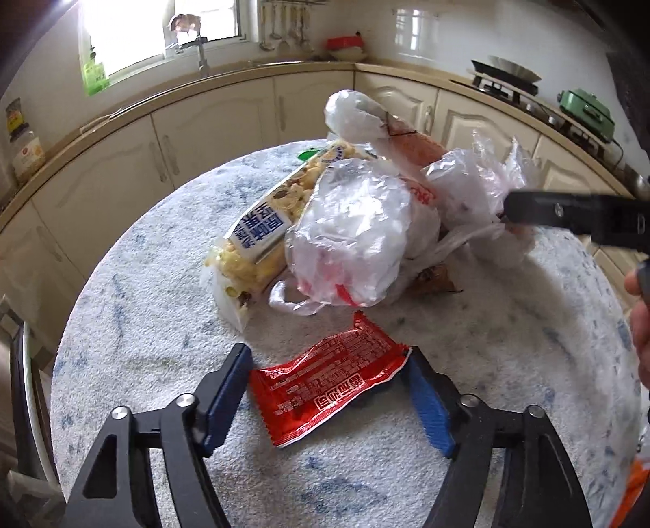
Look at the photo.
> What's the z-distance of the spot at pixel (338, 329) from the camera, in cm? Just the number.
14.9
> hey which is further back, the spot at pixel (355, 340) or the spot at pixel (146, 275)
spot at pixel (146, 275)
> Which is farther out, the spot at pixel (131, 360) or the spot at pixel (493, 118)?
spot at pixel (493, 118)
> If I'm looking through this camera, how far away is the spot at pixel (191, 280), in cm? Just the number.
17.7
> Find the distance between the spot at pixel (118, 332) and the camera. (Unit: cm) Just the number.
14.6
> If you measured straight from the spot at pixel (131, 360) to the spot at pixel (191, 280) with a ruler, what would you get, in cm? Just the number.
7.5
